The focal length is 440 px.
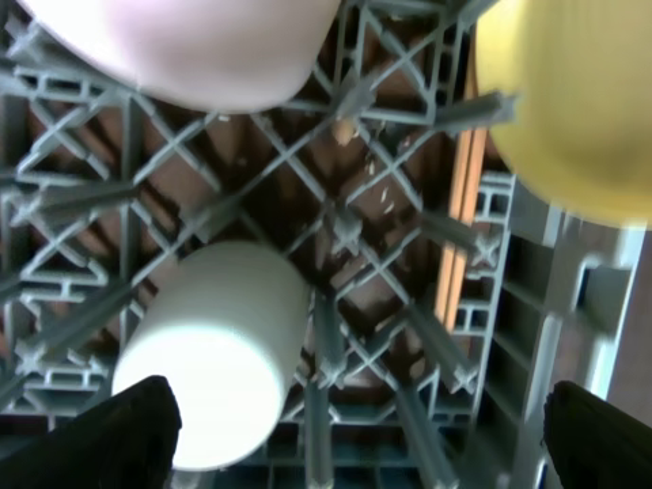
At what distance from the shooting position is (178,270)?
0.639 ft

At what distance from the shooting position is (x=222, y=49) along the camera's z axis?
140 mm

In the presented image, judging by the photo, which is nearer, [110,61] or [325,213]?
[110,61]

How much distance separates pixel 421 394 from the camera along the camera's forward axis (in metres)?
0.26

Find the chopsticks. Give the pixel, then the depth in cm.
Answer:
(472, 182), 22.6 cm

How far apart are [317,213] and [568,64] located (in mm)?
140

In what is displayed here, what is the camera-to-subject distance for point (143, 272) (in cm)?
23.4

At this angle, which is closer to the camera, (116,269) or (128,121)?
(128,121)

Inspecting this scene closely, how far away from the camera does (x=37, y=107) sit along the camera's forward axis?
0.22 meters

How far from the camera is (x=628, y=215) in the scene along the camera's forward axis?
0.443 ft

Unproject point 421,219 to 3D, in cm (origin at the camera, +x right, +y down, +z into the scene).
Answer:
(5.2, -1.3, 23.4)

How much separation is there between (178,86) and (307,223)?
0.365 feet

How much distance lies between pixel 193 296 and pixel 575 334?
0.16 metres

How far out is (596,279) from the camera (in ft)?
0.57

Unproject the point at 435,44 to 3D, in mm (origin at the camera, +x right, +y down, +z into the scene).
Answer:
(55, -101, 217)

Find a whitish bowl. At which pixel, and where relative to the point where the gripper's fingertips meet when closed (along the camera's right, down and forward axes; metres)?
[184,48], offset (-0.050, -0.093, 0.042)

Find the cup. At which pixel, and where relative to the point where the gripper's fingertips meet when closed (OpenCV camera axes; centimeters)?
[211,367], offset (-4.4, 0.6, 5.3)

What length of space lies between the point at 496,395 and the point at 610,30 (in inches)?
7.39

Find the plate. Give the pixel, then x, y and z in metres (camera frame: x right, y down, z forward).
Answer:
(644, 109), at (0.113, -0.048, 0.146)

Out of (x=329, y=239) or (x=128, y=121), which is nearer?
(x=128, y=121)

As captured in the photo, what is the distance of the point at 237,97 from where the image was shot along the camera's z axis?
0.505 feet
